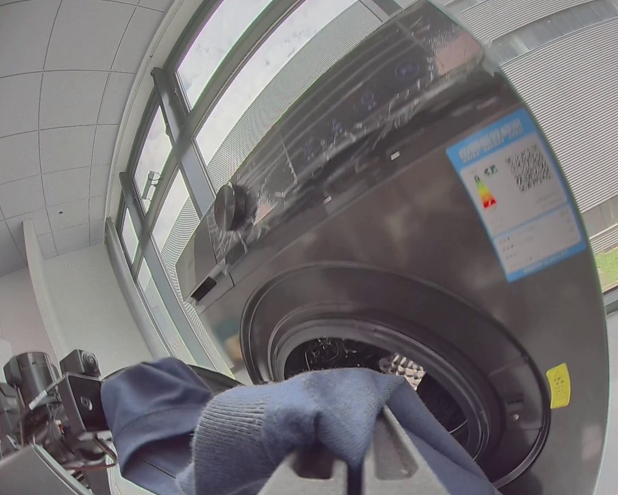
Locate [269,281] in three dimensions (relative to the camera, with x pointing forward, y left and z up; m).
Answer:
(0.288, 0.049, -0.041)

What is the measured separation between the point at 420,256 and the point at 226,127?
1525 millimetres

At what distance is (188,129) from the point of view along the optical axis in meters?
1.50

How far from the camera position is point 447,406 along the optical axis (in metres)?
0.30

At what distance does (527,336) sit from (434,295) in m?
0.09

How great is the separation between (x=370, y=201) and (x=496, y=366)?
0.621 ft

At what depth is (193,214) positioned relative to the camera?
164.3 cm

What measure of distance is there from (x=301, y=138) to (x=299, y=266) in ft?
0.42

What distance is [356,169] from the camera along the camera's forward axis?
7.17 inches

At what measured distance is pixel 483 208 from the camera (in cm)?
13.4

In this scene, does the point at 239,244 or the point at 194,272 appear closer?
the point at 239,244

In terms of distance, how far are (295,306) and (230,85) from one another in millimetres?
1544

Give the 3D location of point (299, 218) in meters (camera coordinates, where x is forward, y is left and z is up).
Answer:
(0.230, 0.010, 0.028)

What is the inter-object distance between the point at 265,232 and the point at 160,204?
2169mm

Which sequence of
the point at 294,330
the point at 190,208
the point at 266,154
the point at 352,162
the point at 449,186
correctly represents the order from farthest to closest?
the point at 190,208
the point at 294,330
the point at 266,154
the point at 352,162
the point at 449,186

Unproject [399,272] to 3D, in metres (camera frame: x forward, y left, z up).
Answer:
(0.186, -0.076, -0.020)

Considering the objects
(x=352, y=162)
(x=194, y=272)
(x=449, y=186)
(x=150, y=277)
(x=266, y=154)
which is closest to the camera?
(x=449, y=186)

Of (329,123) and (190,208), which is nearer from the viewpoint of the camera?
(329,123)

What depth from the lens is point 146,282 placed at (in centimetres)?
259.3

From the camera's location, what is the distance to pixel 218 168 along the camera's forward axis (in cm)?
147.1

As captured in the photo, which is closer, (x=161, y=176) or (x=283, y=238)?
(x=283, y=238)

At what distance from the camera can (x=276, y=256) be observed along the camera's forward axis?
0.868ft

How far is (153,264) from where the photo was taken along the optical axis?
2.29 m
